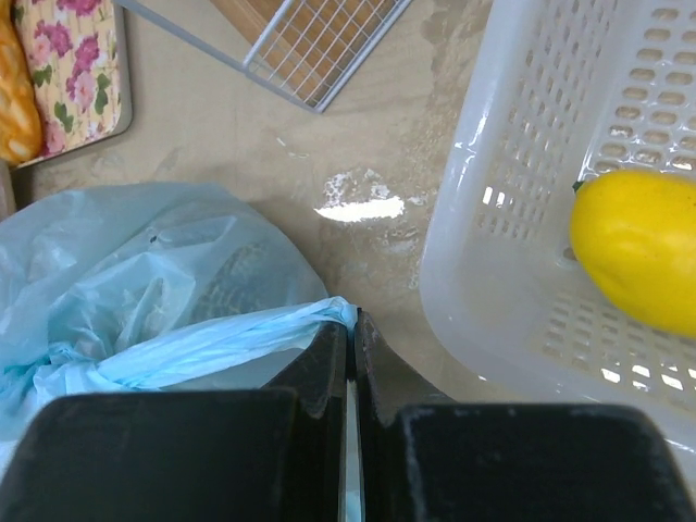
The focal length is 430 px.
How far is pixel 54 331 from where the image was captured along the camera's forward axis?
0.184 m

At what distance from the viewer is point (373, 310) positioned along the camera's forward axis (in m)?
0.287

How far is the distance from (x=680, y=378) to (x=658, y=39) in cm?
16.3

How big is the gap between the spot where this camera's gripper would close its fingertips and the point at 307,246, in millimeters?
165

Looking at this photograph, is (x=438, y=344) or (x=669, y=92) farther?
(x=438, y=344)

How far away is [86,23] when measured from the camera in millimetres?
397

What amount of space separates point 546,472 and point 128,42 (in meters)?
0.466

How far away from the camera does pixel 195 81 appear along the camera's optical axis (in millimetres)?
348

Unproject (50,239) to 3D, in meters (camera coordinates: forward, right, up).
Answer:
(0.201, -0.146, 0.013)

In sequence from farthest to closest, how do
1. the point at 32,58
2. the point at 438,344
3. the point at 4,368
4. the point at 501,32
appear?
the point at 32,58 → the point at 438,344 → the point at 4,368 → the point at 501,32

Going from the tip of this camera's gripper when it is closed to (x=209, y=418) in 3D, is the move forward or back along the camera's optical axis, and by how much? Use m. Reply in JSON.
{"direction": "back", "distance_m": 0.117}

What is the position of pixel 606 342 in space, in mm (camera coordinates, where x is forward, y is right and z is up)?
(174, 103, -31)

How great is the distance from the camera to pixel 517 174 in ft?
0.577

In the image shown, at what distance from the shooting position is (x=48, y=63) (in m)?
0.425

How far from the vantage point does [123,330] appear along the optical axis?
0.619ft

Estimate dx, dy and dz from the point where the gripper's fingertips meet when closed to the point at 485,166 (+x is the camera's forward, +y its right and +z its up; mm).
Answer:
(4, 48, 54)

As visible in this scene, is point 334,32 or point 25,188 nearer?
point 334,32

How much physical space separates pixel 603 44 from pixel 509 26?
89mm

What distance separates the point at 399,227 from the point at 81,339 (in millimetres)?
183

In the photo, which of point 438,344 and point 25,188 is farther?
point 25,188

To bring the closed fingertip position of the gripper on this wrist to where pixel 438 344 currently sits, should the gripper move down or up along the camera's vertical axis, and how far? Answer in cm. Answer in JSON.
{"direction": "down", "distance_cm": 3.0}

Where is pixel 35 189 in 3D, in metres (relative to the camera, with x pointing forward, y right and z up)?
(0.453, -0.344, 0.084)

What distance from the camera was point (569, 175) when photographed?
22.0 cm

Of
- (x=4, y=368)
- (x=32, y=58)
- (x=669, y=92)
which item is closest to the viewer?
(x=4, y=368)

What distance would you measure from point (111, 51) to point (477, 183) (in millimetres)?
391

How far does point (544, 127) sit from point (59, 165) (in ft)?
1.515

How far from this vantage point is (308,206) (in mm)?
306
